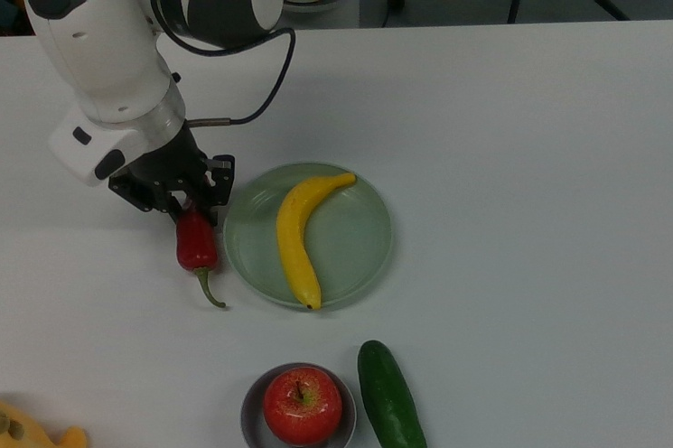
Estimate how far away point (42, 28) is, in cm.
62.9
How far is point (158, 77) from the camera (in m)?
0.713
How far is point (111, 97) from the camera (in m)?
0.691
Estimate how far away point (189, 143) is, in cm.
80.6
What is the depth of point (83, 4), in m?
0.614
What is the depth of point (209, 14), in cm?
67.2
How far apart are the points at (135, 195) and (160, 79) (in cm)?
19.3
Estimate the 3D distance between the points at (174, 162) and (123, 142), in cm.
7.3
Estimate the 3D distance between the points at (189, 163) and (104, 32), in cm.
19.5
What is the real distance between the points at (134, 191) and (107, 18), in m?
0.268
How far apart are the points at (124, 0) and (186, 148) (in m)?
0.184
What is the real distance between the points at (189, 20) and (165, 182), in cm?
21.5
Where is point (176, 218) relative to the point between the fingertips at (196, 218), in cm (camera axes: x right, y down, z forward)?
-1.9, 0.3, -1.9
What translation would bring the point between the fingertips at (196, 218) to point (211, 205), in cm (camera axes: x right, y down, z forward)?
2.5, -0.9, -3.6
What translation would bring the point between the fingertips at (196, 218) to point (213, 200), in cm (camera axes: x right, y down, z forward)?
2.9, -1.3, -4.4
